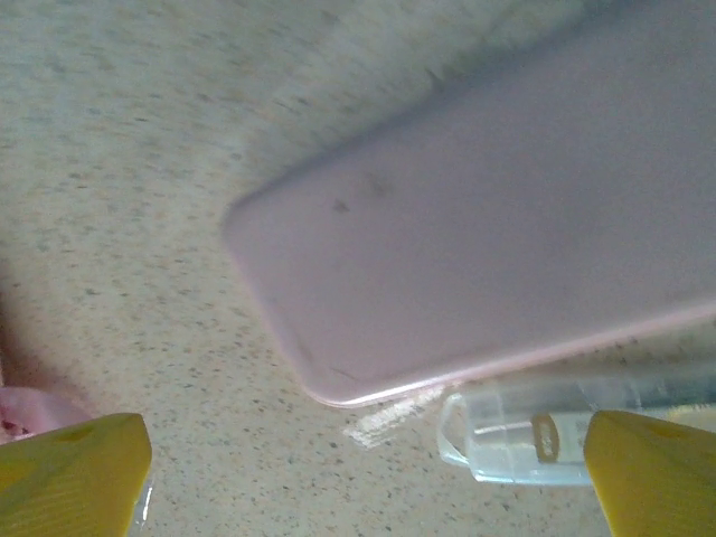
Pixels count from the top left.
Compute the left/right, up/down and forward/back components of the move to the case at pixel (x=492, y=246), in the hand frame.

Should be 4.0cm to the right, 1.9cm up and 5.8cm forward.

